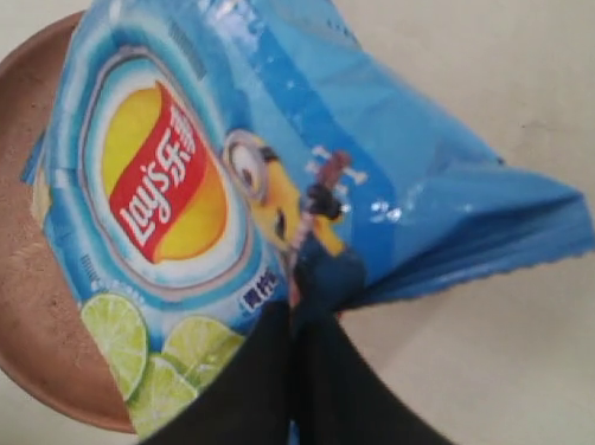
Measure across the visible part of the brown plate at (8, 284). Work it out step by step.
True size ≈ 11.9 cm
Edges: (2, 63), (44, 402)
Size in pixels = √((44 - 2)² + (402 - 63)²) = 342 px
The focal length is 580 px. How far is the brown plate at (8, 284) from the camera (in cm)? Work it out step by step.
Distance from the camera = focal length × true size / size in pixels = 580 × 11.9 / 342 = 20.2 cm
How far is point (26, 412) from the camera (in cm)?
22.1
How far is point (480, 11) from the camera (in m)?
0.202
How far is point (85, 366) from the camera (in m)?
0.214
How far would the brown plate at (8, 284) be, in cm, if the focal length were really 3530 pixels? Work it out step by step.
Distance from the camera = focal length × true size / size in pixels = 3530 × 11.9 / 342 = 122.8 cm
